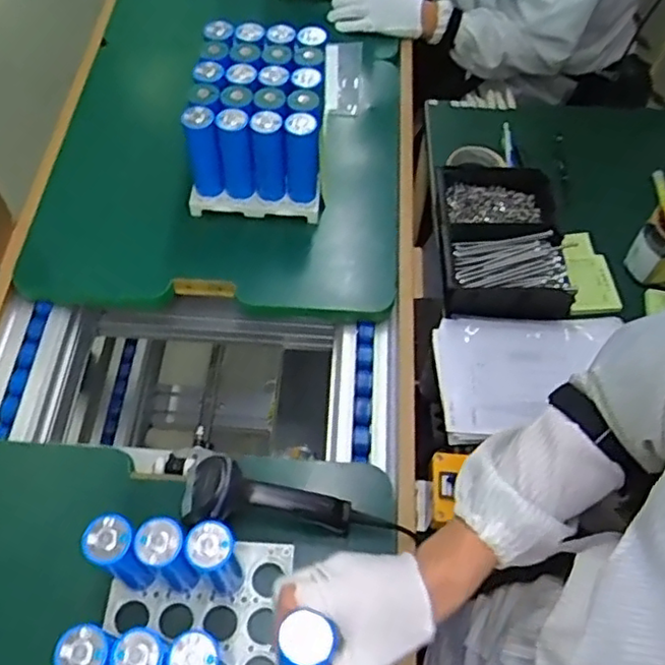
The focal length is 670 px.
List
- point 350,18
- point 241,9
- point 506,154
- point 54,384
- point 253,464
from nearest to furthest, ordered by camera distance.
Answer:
point 253,464 < point 54,384 < point 506,154 < point 350,18 < point 241,9

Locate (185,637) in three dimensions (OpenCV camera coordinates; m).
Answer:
(-0.113, 0.235, 0.515)

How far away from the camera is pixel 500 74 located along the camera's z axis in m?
1.183

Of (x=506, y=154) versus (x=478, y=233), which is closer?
(x=478, y=233)

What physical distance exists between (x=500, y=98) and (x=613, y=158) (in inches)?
8.03

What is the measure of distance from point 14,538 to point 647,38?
6.661 ft

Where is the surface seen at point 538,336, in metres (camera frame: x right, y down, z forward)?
(0.270, 0.005, 0.876)

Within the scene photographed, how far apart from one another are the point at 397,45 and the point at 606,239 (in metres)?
0.497

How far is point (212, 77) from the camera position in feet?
2.847

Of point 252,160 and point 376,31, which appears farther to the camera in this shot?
point 376,31

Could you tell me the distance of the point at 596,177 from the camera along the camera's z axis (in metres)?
0.992

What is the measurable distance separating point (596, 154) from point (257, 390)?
0.793 meters

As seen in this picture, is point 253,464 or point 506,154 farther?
point 506,154

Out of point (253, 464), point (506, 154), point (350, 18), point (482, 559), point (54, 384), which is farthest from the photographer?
point (350, 18)

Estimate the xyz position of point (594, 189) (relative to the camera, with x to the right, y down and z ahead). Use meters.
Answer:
(0.380, -0.207, 0.969)

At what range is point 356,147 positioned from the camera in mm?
1064

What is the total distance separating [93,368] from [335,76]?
2.243 ft

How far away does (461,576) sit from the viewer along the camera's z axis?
510 mm

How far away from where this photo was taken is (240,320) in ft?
3.247

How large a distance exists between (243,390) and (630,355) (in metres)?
1.052

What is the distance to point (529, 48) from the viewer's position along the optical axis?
110.5 cm

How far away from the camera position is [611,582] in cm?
40.2

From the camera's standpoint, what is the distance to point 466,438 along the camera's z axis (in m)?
0.798
